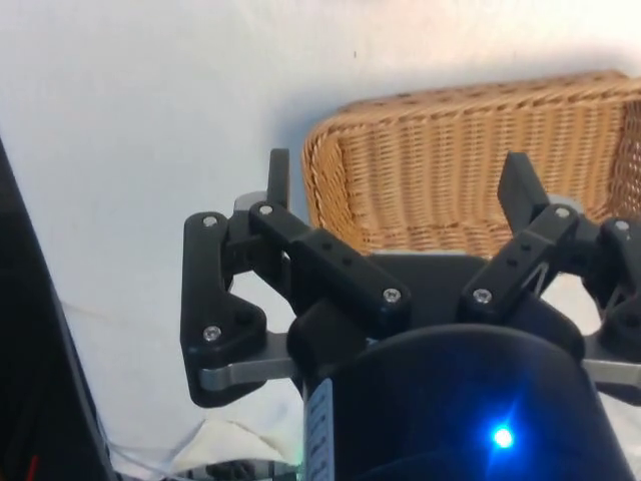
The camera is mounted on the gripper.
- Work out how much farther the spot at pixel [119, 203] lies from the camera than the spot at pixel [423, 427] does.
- Around 0.462 m.
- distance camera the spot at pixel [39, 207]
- Around 0.567 m.
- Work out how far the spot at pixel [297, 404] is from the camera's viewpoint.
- Around 0.789 m.
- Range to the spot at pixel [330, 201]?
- Around 0.515 m.
